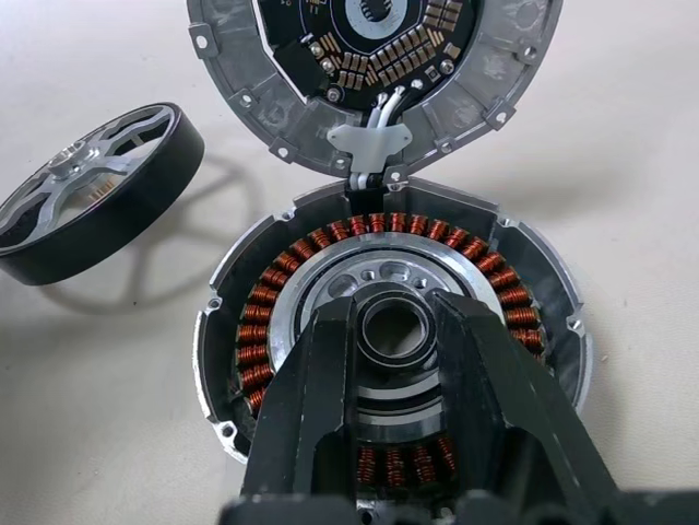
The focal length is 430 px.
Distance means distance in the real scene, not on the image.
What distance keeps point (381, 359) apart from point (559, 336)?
4.5 centimetres

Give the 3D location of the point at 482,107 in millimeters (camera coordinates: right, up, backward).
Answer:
(39, 44, -122)

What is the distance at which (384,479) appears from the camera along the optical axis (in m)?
0.09

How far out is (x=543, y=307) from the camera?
0.373ft

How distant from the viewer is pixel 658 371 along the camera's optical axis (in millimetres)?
121

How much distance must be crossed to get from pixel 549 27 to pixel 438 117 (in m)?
0.04

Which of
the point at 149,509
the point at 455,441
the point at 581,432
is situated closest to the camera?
the point at 581,432

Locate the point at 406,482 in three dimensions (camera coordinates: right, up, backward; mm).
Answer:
(13, -46, -89)

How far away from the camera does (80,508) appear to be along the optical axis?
0.384 feet

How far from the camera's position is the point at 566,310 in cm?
10.5

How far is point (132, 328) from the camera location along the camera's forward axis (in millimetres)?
151

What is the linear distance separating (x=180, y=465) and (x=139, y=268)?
3.15 inches

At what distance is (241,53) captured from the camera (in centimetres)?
11.2

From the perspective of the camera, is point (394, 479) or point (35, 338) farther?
point (35, 338)

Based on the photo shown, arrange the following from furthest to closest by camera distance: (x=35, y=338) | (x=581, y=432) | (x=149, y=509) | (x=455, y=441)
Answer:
1. (x=35, y=338)
2. (x=149, y=509)
3. (x=455, y=441)
4. (x=581, y=432)

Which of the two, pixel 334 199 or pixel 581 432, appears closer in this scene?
pixel 581 432

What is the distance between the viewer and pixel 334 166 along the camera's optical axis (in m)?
0.13

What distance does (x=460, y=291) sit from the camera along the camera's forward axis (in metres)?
0.11

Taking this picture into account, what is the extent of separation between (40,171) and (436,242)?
17.3 centimetres

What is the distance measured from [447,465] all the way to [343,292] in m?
0.05

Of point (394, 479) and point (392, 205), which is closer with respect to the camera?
point (394, 479)

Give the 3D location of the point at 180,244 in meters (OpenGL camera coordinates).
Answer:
(-0.066, 0.007, -0.174)

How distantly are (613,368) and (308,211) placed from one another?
10.1 cm
